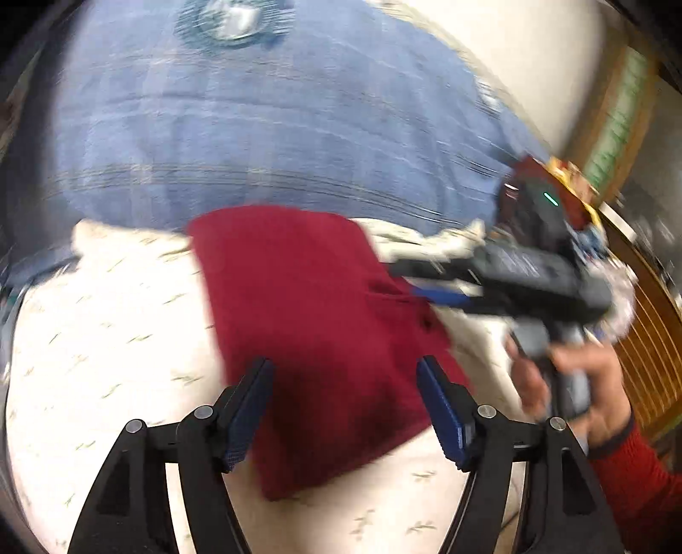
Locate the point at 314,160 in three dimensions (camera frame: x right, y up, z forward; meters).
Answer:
(-0.039, 0.171, 0.320)

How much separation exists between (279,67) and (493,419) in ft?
1.286

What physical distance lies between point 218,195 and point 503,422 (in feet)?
1.090

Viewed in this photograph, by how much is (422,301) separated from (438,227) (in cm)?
29.8

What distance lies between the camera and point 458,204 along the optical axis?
1.547ft

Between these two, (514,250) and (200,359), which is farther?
(200,359)

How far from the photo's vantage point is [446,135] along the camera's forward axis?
394 mm

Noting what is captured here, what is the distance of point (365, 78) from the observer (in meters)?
0.295

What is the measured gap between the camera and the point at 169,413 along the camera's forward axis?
142 millimetres

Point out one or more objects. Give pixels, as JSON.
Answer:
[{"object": "wooden rail", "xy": [648, 333]}, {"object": "cream leaf-print sheet", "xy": [107, 341]}, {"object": "dark red garment", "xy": [316, 324]}]

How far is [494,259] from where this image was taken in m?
0.126

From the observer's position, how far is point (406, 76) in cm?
31.4

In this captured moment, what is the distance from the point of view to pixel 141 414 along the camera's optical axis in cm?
13.0

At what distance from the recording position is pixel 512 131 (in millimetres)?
456

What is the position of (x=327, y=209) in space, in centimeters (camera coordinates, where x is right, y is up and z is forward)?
(-2.3, 11.2, 36.1)

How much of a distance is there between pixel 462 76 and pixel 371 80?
0.224 metres

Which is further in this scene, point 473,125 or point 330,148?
point 473,125

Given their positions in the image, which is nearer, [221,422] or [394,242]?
[221,422]
